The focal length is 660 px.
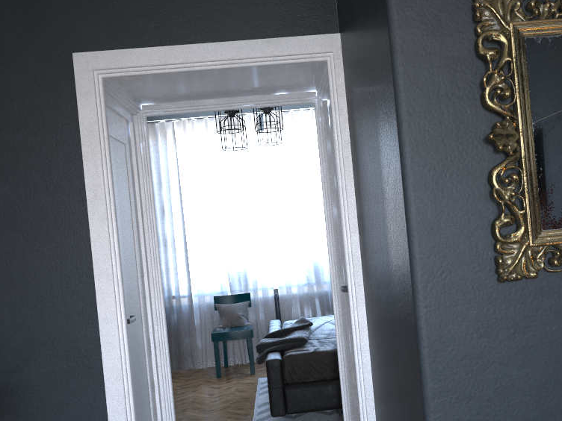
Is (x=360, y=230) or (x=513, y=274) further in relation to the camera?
(x=360, y=230)

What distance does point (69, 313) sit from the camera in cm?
288

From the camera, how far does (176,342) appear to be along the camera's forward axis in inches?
293

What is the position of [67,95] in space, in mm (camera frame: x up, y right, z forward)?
(487, -906, 2905)

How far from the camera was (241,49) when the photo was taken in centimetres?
288

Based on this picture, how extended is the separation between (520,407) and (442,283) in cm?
40

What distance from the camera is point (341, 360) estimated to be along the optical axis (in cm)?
380

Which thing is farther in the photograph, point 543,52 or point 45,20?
point 45,20

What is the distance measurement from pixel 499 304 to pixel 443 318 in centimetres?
16

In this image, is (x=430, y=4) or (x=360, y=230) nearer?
(x=430, y=4)

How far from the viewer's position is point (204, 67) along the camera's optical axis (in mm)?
2904

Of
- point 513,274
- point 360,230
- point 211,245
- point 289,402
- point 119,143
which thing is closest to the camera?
point 513,274

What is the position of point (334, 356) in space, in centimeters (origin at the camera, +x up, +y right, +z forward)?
(-105, 38, 471)

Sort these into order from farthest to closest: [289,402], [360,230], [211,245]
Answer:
[211,245] → [289,402] → [360,230]

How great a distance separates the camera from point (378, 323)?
2485mm

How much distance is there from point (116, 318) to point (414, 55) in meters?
1.74

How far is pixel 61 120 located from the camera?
114 inches

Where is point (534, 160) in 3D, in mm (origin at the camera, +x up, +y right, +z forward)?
(135, 676, 1736)

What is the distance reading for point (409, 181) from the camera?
1760mm

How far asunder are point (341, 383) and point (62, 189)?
1.92 metres

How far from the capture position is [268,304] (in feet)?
24.2

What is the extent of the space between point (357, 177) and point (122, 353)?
1248mm

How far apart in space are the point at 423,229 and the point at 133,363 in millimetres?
2033
